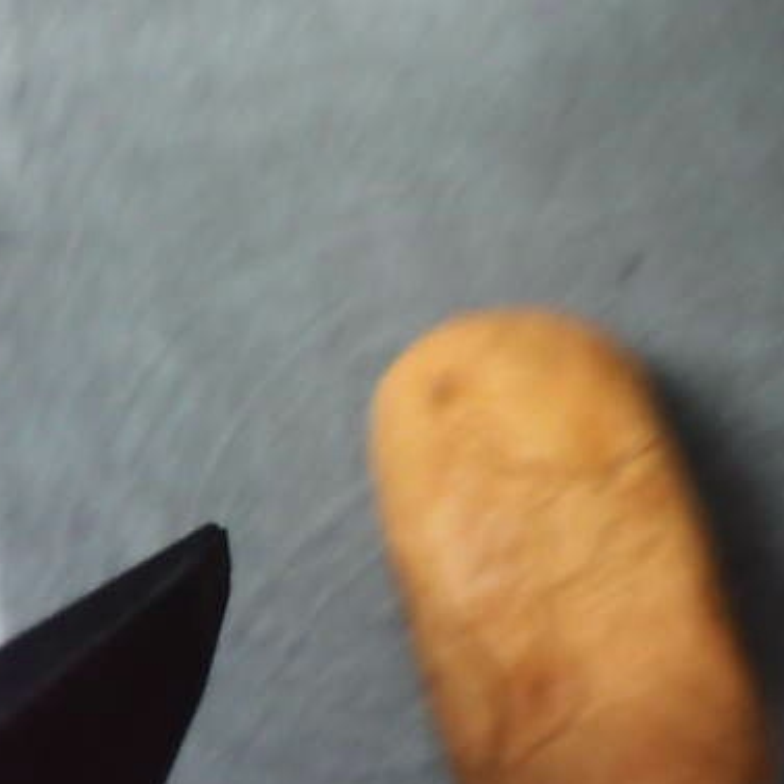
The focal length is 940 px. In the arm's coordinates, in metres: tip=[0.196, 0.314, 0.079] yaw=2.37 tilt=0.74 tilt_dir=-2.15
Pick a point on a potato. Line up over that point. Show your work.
Potato: at (589, 678)
Spot straight below the gripper: (545, 570)
Error right in the picture ~ 0.006 m
Error up in the picture ~ -0.015 m
Picture right, in the arm's axes = (cos(yaw), sin(yaw)) = (cos(2.37), sin(2.37)) = (-0.717, 0.697)
Picture up, in the arm's axes = (-sin(yaw), cos(yaw)) = (-0.697, -0.717)
Move = error right * picture right + error up * picture up = 0.006 * (-0.717, 0.697) + (-0.015) * (-0.697, -0.717) = (0.006, 0.015) m
Target = tip + move = (0.196, 0.314) + (0.006, 0.015) = (0.202, 0.329) m
Length of the move = sqrt(0.006**2 + 0.015**2) = 0.016 m
Already lined up (within 0.02 m)? 0.016 < 0.02, so yes
